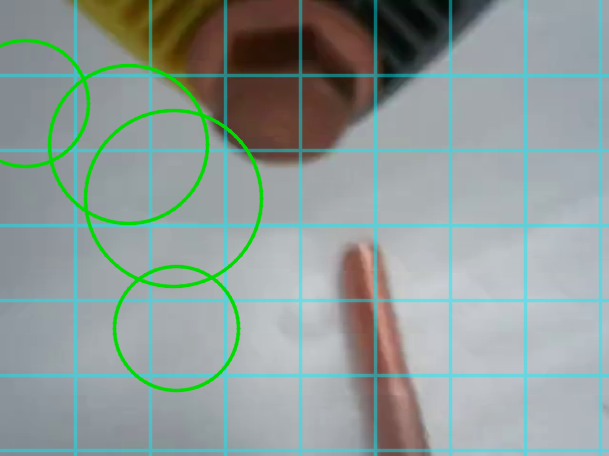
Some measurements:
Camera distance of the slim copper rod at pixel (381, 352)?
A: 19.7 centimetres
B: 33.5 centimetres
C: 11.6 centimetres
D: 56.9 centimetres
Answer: A
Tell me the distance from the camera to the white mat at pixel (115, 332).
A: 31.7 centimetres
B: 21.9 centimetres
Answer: B
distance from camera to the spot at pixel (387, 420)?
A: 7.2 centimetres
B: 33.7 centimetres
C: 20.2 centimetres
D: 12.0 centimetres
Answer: C
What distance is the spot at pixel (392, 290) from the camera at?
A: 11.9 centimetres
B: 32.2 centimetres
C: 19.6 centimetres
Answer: C
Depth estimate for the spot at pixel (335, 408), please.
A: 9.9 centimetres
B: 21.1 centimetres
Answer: B
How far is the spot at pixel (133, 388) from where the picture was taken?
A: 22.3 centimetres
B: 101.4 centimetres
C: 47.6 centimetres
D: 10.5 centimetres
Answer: A
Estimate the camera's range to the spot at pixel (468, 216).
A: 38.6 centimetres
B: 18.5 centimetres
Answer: B
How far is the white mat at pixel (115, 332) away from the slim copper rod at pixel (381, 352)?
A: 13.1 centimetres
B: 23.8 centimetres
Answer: A
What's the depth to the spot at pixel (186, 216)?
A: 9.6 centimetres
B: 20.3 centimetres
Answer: B
